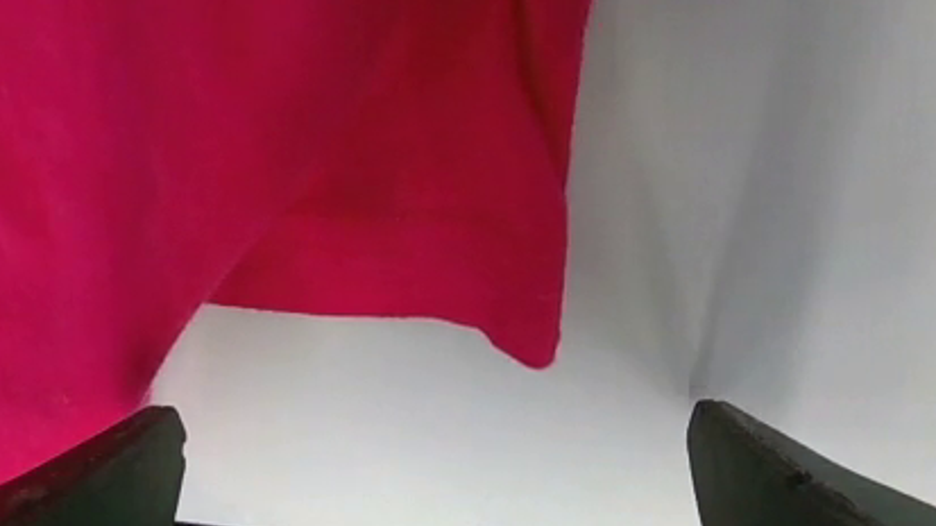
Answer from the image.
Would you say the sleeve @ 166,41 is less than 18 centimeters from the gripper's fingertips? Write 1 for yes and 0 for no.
1
